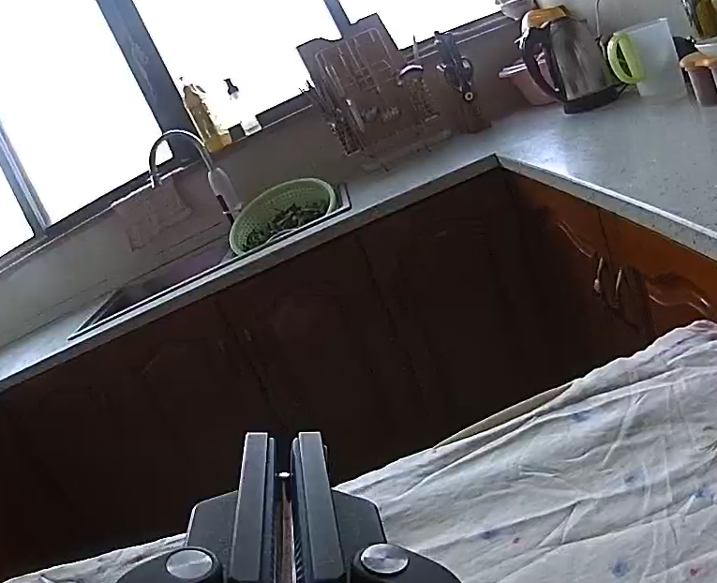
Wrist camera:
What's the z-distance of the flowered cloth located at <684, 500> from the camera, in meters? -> ~0.31 m
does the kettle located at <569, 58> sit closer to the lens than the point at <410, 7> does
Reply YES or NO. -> YES
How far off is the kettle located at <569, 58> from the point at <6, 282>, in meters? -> ~1.96 m
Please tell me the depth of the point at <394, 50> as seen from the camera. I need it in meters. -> ~1.58 m
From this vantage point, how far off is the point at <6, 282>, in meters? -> ~1.83 m
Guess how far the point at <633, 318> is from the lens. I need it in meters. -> ~0.82 m
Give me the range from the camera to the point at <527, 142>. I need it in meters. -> ~1.18 m
